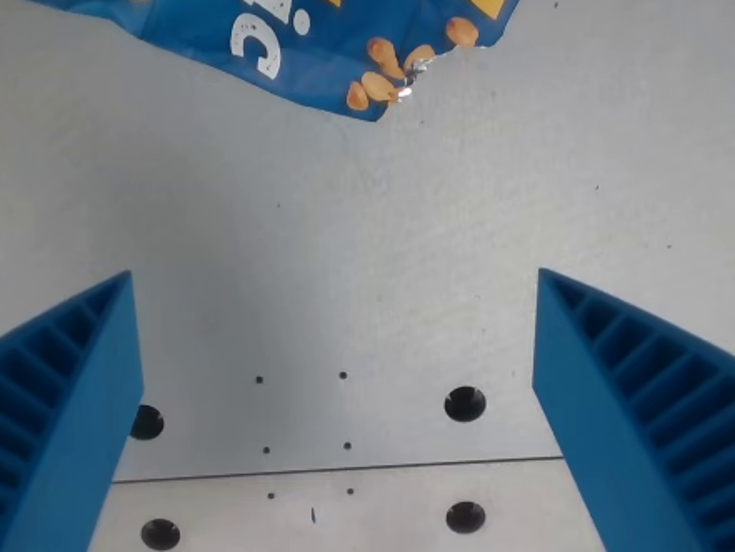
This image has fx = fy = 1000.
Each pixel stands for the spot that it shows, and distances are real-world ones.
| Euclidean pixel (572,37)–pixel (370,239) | 10.8 cm |
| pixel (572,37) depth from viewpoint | 37.4 cm |
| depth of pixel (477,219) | 40.3 cm |
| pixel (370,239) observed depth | 40.5 cm |
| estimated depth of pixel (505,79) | 38.0 cm |
